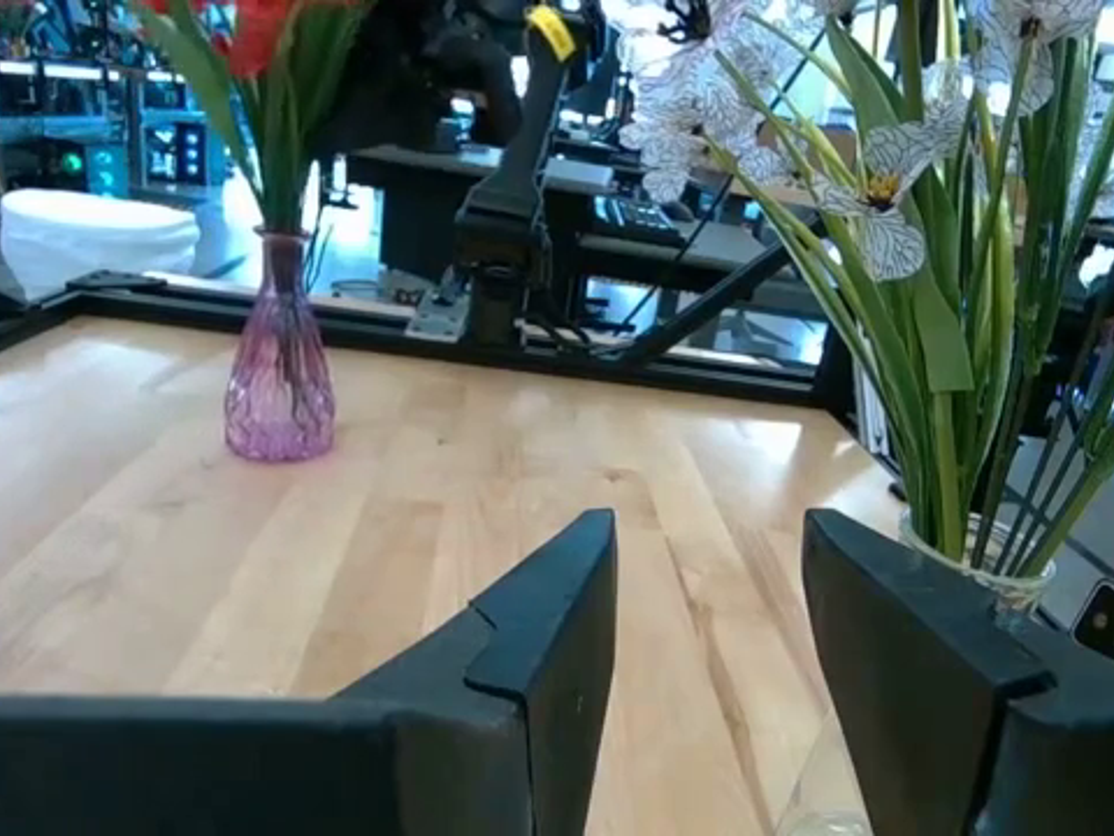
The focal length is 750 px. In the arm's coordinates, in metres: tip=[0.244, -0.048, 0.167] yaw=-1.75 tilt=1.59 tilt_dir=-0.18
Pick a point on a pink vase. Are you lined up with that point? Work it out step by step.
Pink vase: at (277, 370)
Spot straight below the gripper: below the picture
Error right in the picture: about -0.231 m
Error up in the picture: about 0.369 m
Picture right, in the arm's axes = (cos(yaw), sin(yaw)) = (cos(-1.75), sin(-1.75)) = (-0.178, -0.984)
Picture up, in the arm's axes = (-sin(yaw), cos(yaw)) = (0.984, -0.178)
Move = error right * picture right + error up * picture up = -0.231 * (-0.178, -0.984) + 0.369 * (0.984, -0.178) = (0.404, 0.162) m
New position = tip + move = (0.244, -0.048) + (0.404, 0.162) = (0.648, 0.114) m
Distance to move = sqrt(0.404^2 + 0.162^2) = 0.435 m
Lined up (within 0.02 m)? 0.435 >= 0.02, so no
